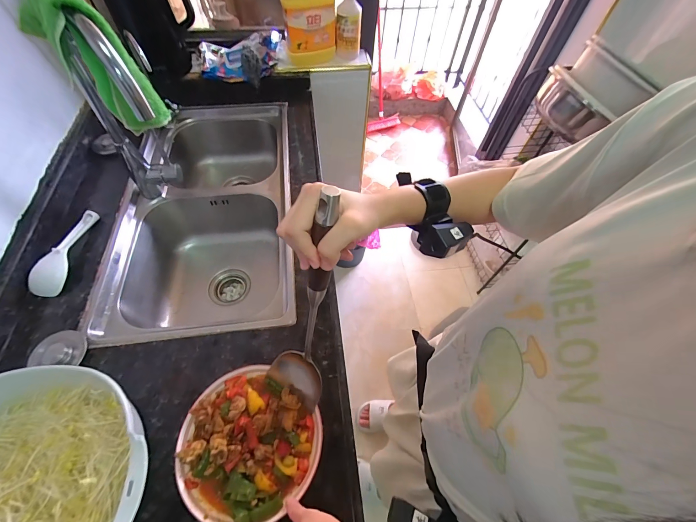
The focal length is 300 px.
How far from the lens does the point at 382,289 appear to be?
4.726 ft

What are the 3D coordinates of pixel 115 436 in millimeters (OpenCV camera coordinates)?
(-321, 242, 413)

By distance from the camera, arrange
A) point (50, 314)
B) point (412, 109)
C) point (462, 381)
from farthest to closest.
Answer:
1. point (412, 109)
2. point (50, 314)
3. point (462, 381)

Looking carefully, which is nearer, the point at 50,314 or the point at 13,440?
the point at 13,440

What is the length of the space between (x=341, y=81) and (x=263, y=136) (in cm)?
31.1

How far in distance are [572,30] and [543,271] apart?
143.9 centimetres

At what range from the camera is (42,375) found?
1.356ft

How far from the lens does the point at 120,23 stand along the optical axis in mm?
810

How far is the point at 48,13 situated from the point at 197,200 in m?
0.44

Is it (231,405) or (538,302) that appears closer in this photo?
(538,302)

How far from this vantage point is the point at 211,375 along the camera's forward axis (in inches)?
19.90

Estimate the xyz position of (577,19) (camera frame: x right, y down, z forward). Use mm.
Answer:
(839, -881, 1092)

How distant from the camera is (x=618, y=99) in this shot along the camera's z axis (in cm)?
96.9

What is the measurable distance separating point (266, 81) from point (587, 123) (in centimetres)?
99.9

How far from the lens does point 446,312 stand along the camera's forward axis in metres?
1.28

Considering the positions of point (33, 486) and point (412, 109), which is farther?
point (412, 109)

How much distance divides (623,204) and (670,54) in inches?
52.86

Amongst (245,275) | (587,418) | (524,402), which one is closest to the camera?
(587,418)

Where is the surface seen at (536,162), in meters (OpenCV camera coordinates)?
(0.212, -0.110, 0.336)

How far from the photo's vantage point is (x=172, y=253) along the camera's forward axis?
2.679 ft

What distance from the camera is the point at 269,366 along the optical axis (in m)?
0.49

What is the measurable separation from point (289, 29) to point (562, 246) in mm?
978

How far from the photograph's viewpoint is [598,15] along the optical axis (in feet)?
3.61
